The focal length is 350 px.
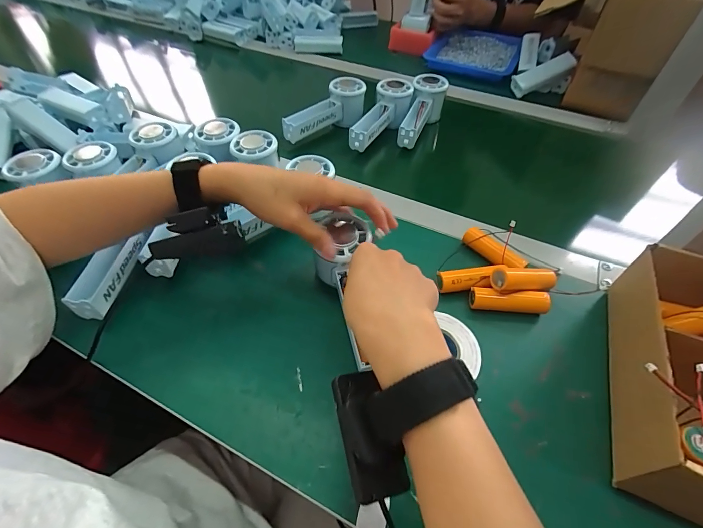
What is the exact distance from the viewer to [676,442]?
0.708 ft

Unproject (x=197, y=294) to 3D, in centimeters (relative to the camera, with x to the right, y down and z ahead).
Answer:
(-16.1, 3.2, 36.5)

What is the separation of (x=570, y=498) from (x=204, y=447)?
38.3 centimetres

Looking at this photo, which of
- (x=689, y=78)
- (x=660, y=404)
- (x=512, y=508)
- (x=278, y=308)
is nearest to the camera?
(x=512, y=508)

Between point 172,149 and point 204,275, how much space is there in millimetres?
183

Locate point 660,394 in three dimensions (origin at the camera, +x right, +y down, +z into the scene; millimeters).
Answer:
(203, 86, 232)

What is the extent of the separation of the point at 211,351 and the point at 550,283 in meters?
0.343

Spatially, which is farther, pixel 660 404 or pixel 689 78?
pixel 689 78

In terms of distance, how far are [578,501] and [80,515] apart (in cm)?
32.0

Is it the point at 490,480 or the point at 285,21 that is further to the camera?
the point at 285,21

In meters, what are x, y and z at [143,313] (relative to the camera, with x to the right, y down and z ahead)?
(-0.204, 0.049, 0.343)

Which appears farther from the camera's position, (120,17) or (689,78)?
(120,17)

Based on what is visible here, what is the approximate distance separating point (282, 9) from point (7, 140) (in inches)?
21.79

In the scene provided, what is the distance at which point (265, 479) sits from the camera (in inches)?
16.36

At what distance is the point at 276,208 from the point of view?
28.3 centimetres

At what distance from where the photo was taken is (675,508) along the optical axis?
247 millimetres

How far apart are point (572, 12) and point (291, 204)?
0.861 metres

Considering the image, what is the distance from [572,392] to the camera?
0.305m

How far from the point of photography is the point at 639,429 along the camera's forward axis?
24.1 centimetres

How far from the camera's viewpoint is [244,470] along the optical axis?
0.417 metres

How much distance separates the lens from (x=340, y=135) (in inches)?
23.04

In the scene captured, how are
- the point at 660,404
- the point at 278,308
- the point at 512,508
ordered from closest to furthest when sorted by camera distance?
the point at 512,508 < the point at 660,404 < the point at 278,308

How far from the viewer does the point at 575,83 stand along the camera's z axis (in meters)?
0.590
